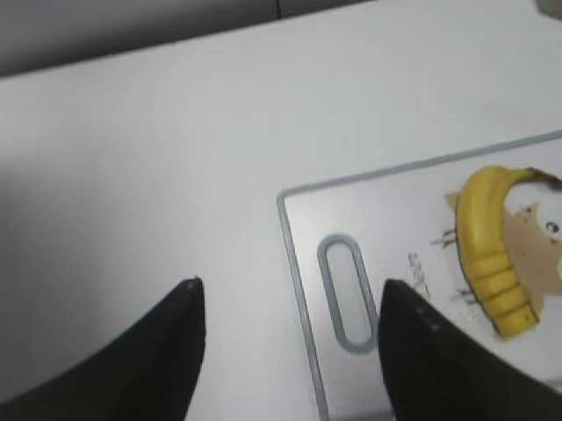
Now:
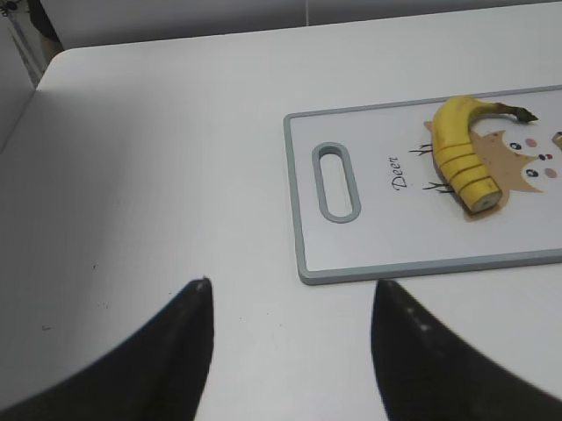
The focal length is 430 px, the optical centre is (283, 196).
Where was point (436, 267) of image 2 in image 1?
hidden
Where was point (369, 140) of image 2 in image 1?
[382, 227]
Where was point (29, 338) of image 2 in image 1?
out of view
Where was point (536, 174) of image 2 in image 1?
out of view
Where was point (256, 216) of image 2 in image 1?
[268, 348]
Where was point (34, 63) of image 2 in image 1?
out of view
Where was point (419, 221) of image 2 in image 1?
hidden
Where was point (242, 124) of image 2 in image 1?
[231, 207]
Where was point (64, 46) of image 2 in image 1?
out of view
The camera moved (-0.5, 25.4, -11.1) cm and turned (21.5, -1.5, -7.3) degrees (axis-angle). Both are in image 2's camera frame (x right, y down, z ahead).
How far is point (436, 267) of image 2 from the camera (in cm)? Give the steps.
Match in image 1: hidden, so can't triangulate
Depth ≈ 37.5 cm
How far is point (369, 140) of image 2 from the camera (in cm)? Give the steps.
Match in image 1: (382, 227)
Lens distortion: small
Corrected for the turn = (382, 227) rotated by (-21.5, 1.5, 7.3) degrees = (389, 418)
Disparity in y = 418 - 140 = 278 px
Pixels from centre = 418 - 196 = 222 px
Depth = (focal length · move down - pixels from centre · move ahead) / disparity = (430 · 25.4 - 222 · (-11.1)) / 278 = (10922 - (-2464.2)) / 278 = 13386.2 / 278 = 48.2 cm
